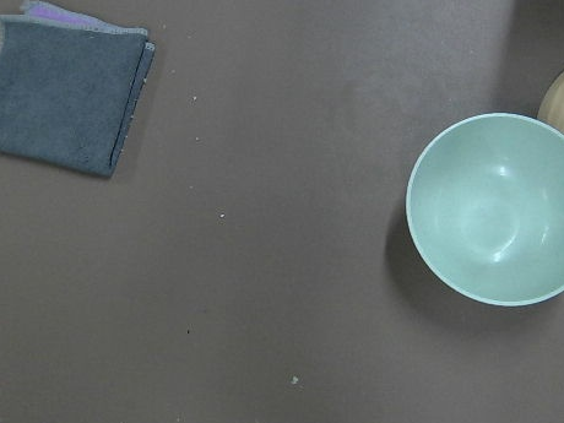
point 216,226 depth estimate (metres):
0.452
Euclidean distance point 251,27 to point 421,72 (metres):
0.147
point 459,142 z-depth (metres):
0.399
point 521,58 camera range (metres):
0.449
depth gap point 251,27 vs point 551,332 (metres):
0.068
